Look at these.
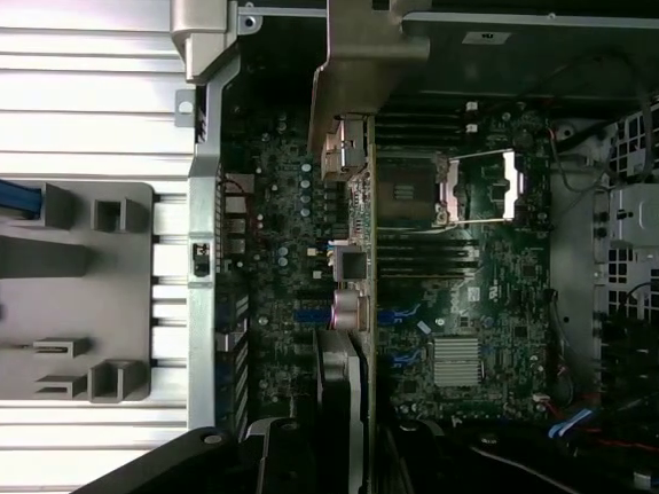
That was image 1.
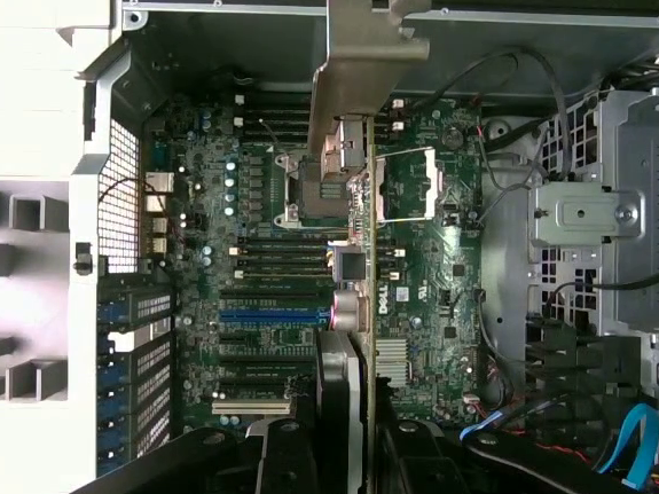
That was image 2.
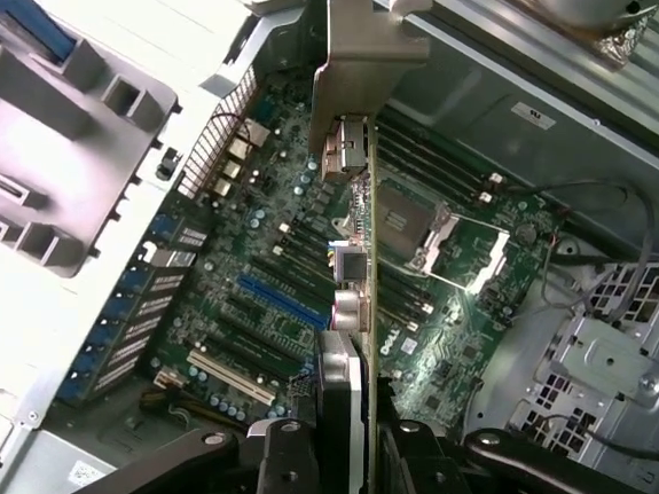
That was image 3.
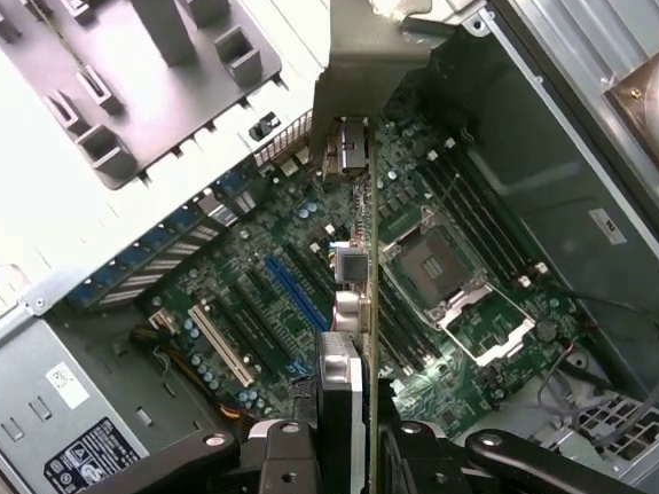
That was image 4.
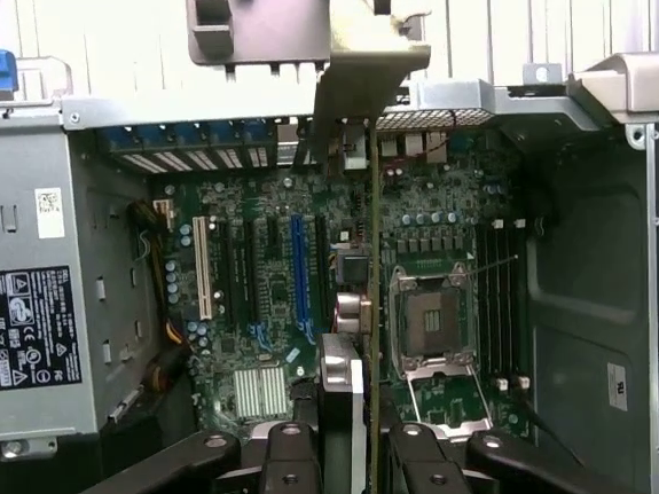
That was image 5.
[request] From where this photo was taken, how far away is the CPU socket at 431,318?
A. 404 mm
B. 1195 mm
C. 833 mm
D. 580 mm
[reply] A
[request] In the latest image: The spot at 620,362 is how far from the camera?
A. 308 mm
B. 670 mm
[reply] A
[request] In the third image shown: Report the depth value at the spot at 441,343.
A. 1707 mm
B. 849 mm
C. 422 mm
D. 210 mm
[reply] C
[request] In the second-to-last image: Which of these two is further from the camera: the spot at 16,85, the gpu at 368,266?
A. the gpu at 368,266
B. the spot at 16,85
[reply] B
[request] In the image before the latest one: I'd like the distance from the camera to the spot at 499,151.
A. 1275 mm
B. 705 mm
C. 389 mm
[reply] C
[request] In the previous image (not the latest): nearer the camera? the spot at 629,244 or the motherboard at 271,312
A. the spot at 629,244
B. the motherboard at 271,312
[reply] A
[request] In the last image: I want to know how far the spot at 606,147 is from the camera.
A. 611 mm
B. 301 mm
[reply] B
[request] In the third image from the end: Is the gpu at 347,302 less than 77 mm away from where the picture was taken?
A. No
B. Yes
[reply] A
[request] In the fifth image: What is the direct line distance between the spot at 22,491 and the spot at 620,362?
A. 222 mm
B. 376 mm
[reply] B
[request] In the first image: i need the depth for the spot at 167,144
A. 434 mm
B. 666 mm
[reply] A
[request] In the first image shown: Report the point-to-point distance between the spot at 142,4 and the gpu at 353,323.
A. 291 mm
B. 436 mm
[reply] B
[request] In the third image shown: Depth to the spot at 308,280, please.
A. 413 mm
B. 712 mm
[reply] A
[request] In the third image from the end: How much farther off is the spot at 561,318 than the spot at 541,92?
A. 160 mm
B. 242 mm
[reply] A
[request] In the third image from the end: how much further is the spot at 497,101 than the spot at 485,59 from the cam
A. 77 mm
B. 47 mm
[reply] B
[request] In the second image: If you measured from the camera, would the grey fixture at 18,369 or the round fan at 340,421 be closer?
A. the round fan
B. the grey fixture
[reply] A
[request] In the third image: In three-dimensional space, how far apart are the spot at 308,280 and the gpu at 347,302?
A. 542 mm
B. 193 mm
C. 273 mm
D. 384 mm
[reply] C
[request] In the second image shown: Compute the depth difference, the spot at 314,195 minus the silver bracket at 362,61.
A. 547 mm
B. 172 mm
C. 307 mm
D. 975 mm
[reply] C
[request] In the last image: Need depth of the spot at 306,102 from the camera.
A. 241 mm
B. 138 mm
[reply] A
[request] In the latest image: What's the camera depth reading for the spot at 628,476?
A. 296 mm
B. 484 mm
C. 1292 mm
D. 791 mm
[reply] A
